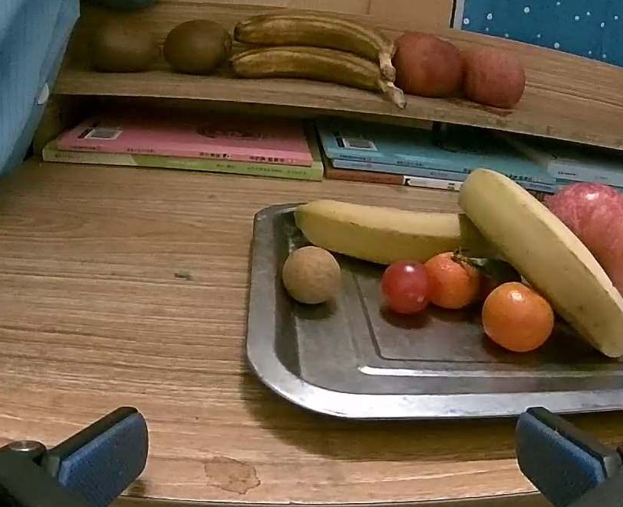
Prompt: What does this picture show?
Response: It shows a metal tray of fruit on a wooden surface, with books and more fruit on a shelf behind it.

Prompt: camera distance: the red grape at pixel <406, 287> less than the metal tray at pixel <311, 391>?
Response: No.

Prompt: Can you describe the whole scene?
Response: A metal tray holding bananas, small oranges and other fruit sits on the right side of a wooden desk. Behind it, books lie flat under a wooden shelf that has more fruit on top. Blue fabric hangs on the left, and two dark gripper fingers with blue pads reach in at the bottom.

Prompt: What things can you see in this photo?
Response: There are bananas, small oranges, a red grape, round brown fruits, reddish fruits, a metal tray, books, blue fabric and two gripper fingers.

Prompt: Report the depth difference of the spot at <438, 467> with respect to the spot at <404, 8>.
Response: Approximately -38 centimeters.

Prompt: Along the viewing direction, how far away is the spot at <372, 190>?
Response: Approximately 45 centimeters.

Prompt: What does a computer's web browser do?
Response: It lets you open and view websites.

